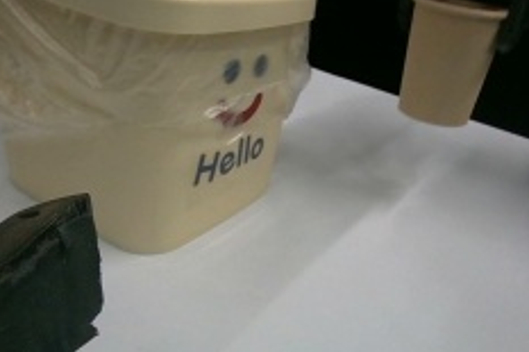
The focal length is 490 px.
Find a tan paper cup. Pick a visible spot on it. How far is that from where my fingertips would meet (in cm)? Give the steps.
Where the fingertips would meet: pixel (337, 230), depth: about 11.4 cm
Tan paper cup: pixel (452, 30), depth: about 31.5 cm
Ahead = object depth - fingertip depth = 31.5 - 11.4 = 20.1 cm
Right of the fingertips: about 9.1 cm
Down from the fingertips: about -11.5 cm
Distance = sqrt(ahead^2 + right^2 + down^2) = sqrt(20.1^2 + 9.1^2 + (-11.5)^2) = 24.9 cm
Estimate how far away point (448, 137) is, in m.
0.57
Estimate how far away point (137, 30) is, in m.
0.22
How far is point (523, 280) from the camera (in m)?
0.34
